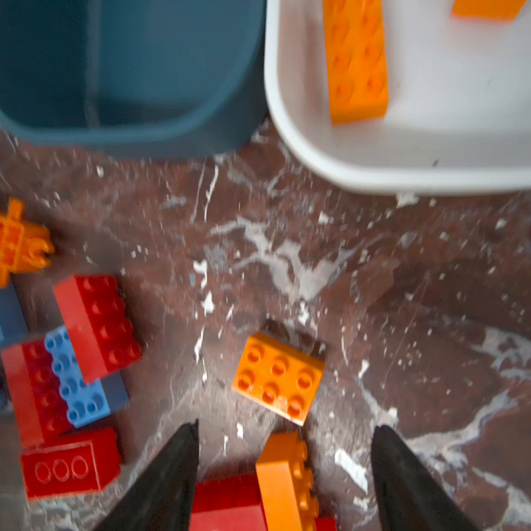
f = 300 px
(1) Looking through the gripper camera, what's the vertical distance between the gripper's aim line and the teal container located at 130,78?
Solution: 0.104 meters up
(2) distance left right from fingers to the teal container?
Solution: 0.104 meters left
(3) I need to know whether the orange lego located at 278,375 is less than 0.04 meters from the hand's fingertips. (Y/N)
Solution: N
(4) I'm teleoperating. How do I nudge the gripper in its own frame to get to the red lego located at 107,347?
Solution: 0.110 meters left, 0.043 meters down, 0.091 meters forward
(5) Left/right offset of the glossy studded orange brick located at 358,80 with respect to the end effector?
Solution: 0.044 meters right
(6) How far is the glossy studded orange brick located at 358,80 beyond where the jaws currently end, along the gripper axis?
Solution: around 0.124 meters
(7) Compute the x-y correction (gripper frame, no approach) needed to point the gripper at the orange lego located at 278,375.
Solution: 0.001 meters right, 0.042 meters down
